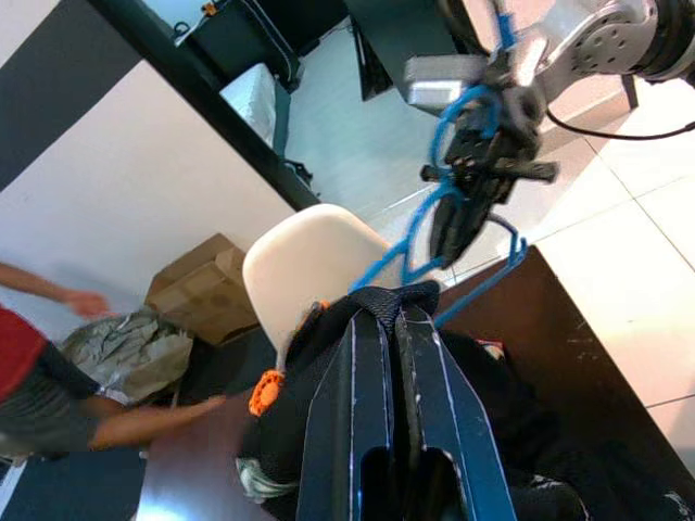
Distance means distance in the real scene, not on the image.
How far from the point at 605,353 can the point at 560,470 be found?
159 mm

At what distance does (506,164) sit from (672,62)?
155 mm

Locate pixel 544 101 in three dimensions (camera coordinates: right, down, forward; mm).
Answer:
(135, -109, 306)

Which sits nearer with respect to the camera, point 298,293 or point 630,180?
point 298,293

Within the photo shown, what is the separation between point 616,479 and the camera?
344mm

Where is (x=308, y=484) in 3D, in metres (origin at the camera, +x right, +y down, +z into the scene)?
(-0.006, 0.032, 0.062)

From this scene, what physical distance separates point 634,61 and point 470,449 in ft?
1.170

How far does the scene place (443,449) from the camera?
0.205 feet

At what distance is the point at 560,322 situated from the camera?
49.2 centimetres

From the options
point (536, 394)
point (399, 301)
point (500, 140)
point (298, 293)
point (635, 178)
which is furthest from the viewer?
point (635, 178)

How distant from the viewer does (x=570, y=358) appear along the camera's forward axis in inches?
18.17

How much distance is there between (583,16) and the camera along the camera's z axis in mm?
291

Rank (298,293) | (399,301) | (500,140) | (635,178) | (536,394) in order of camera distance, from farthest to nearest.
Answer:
(635,178)
(298,293)
(536,394)
(500,140)
(399,301)

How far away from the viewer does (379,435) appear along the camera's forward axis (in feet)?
0.213

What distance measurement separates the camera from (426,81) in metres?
0.294

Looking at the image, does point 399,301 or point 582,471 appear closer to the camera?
point 399,301

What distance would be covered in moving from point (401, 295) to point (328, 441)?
0.041 m

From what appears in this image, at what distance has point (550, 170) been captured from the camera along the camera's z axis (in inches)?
11.07

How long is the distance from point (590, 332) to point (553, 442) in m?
0.161

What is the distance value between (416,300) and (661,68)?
34.3 cm

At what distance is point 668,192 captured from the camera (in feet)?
3.851

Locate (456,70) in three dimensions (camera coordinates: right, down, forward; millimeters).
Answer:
(67, -120, 282)

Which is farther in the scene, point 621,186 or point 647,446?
point 621,186
